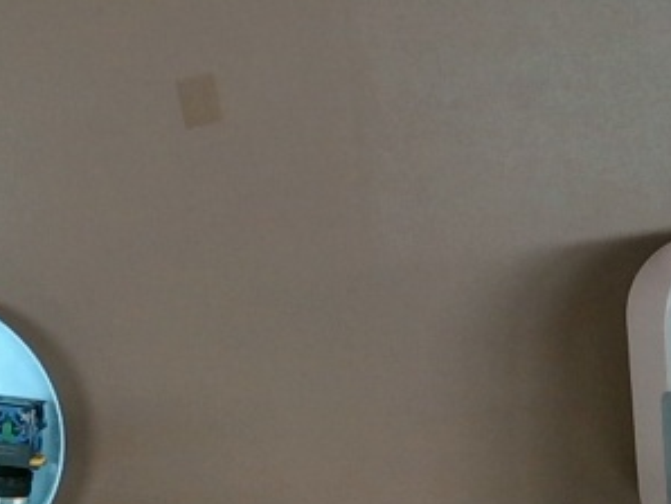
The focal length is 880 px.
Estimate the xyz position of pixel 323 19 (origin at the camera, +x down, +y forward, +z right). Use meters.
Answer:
(-0.137, 0.542, -0.009)

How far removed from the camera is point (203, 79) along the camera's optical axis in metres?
0.54

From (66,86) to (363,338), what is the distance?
24.0cm

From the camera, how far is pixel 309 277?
54.4cm

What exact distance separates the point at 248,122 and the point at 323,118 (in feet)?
0.15

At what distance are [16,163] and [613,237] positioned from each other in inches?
14.50

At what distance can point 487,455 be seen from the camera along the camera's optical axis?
0.55m

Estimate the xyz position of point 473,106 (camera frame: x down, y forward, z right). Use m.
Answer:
(-0.085, 0.546, 0.081)

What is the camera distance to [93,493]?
542 mm

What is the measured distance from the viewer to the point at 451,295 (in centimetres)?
54.7

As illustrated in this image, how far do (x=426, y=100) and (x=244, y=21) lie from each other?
11.9cm

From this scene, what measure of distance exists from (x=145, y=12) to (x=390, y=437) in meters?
0.30

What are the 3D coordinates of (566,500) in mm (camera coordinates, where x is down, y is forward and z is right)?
(157, 551, 145)

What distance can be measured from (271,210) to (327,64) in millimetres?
93

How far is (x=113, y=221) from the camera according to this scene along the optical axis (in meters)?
0.54

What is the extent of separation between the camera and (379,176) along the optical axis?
54.5 cm

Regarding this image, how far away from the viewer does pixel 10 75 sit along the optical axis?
53.6cm

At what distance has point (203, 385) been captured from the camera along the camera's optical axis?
543 millimetres
